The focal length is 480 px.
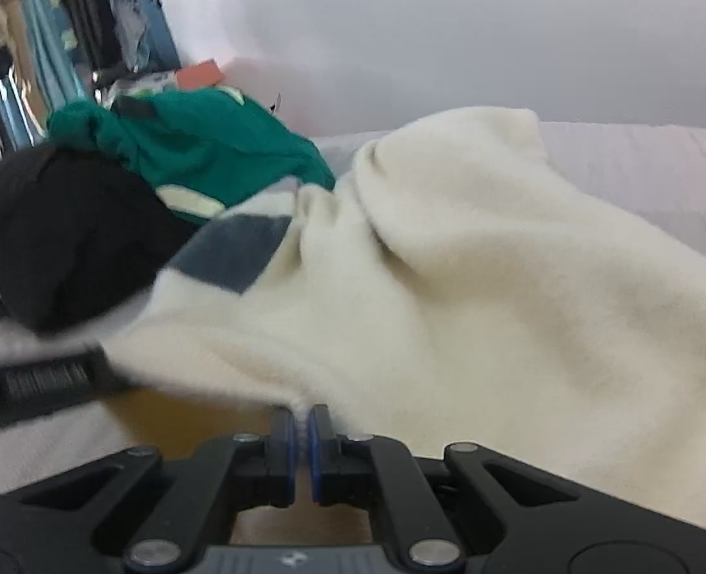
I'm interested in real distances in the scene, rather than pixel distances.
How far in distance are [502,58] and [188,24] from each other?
158.0 centimetres

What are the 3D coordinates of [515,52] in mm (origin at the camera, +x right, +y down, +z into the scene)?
(590, -821, 1450)

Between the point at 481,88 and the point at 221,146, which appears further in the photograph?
the point at 481,88

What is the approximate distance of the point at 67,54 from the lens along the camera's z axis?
1.437 meters

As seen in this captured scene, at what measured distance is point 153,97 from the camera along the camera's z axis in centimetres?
55.4

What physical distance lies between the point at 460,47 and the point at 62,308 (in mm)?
1583

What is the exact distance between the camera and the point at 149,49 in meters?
1.857

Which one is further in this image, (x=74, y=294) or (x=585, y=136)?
(x=585, y=136)

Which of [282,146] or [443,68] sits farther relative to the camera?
[443,68]

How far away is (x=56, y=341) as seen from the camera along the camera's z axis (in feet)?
1.512

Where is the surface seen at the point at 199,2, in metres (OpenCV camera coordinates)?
(-0.718, -1.437, 1.961)

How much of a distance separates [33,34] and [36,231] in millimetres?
1338

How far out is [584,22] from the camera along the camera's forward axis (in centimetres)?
125.7

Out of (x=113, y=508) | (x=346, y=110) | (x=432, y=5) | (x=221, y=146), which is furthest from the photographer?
(x=346, y=110)

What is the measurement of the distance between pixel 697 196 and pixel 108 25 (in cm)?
204.1

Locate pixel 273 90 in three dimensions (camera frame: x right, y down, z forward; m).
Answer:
(-0.356, -0.928, 2.061)

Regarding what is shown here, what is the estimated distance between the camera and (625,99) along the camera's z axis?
52.04 inches

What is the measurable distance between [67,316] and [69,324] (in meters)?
0.010

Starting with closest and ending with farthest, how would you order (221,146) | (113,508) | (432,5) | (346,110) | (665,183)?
1. (113,508)
2. (665,183)
3. (221,146)
4. (432,5)
5. (346,110)

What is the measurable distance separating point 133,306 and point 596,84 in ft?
5.122

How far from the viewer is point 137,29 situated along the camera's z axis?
5.318ft

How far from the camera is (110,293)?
492 millimetres

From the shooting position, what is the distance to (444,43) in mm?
1566
